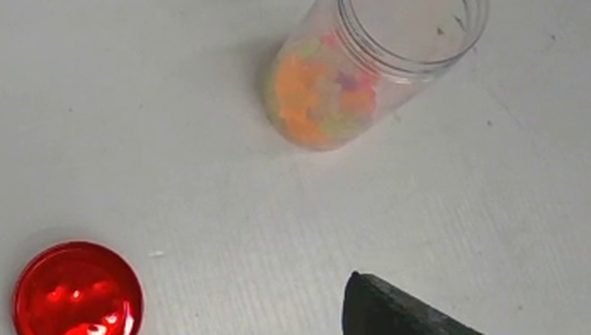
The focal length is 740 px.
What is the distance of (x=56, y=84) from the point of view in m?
0.386

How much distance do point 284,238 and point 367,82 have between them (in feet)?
0.346

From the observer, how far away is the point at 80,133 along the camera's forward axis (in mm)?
383

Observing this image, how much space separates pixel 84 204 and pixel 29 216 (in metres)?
0.029

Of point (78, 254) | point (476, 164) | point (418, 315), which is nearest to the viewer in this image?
point (418, 315)

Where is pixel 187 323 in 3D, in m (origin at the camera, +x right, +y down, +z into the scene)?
(-0.056, 0.081, 0.375)

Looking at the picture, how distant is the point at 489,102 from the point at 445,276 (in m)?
0.107

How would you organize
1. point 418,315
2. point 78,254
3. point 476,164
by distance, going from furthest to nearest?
point 476,164, point 78,254, point 418,315

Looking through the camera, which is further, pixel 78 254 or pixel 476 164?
pixel 476 164

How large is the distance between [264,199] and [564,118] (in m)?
0.190

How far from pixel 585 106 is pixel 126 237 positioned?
283 mm

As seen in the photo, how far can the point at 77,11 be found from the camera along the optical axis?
40.0 centimetres

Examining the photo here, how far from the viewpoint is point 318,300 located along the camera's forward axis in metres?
0.400

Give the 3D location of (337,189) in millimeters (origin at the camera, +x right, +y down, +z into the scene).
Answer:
(20, 12, 419)

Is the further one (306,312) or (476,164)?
(476,164)

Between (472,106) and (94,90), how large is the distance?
0.218 metres

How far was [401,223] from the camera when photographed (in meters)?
0.425

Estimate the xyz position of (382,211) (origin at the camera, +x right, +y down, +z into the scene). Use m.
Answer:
(0.045, 0.025, 0.424)

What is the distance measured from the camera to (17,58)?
383mm

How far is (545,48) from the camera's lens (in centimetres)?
48.1

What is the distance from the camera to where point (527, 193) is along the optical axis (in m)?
0.453

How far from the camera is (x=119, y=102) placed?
39.4 cm
